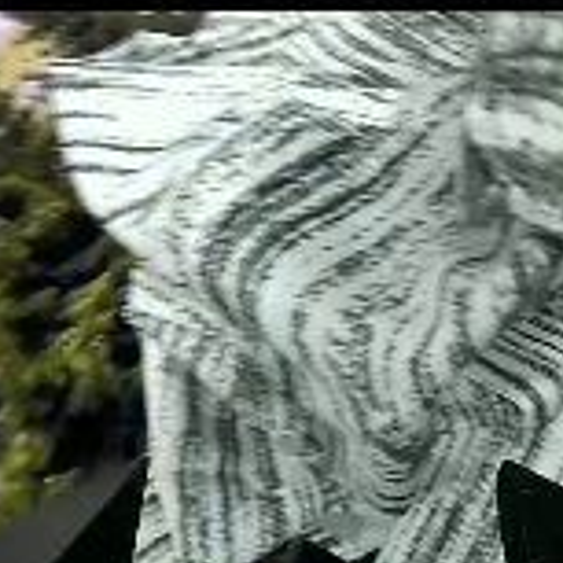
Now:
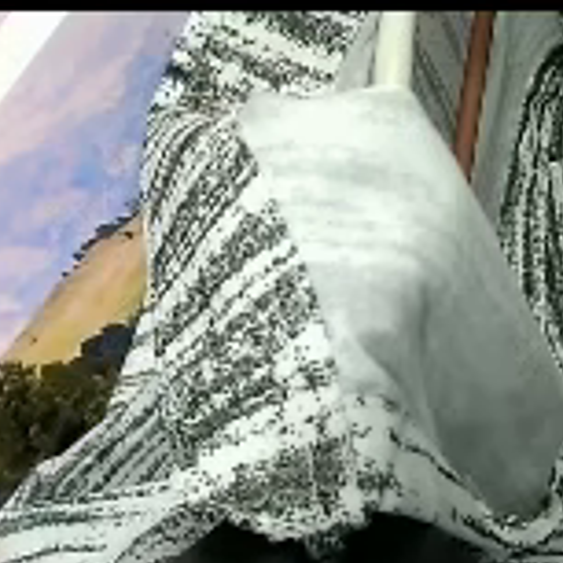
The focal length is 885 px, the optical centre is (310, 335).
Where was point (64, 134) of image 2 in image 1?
out of view
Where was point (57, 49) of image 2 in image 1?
out of view
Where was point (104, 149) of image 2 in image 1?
out of view
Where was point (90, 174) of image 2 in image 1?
out of view
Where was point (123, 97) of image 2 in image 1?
out of view
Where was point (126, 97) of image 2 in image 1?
out of view
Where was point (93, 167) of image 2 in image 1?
out of view
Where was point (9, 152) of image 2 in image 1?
out of view
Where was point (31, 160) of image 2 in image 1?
out of view
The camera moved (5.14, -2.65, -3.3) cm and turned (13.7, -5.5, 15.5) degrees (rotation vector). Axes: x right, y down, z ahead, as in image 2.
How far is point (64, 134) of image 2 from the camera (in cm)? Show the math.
Same point in image 1: out of view, so can't triangulate
Estimated depth ≈ 63.0 cm
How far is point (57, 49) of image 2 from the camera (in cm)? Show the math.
Same point in image 1: out of view, so can't triangulate
Estimated depth ≈ 67.4 cm
